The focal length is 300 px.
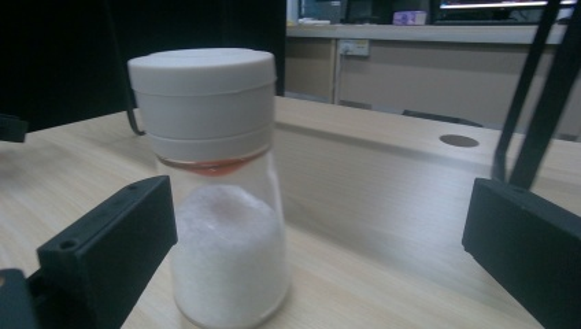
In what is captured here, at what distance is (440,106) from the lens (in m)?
1.465

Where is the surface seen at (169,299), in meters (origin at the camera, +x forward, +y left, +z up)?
(0.166, 0.067, -0.075)

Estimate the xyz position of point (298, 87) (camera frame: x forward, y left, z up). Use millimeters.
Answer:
(1949, -55, 506)

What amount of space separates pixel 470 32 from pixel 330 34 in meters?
0.694

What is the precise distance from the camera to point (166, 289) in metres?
0.171

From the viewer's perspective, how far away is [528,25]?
4.217 ft

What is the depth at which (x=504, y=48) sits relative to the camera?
123.7 cm

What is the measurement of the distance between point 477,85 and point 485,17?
530 mm

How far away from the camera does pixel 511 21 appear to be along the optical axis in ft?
4.955

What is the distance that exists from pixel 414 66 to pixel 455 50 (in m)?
0.190

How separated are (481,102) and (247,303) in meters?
1.542

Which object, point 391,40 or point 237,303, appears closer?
point 237,303

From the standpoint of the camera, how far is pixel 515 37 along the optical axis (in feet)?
3.923

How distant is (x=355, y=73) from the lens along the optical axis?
66.32 inches

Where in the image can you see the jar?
(222, 206)

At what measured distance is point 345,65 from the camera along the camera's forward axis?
1704mm
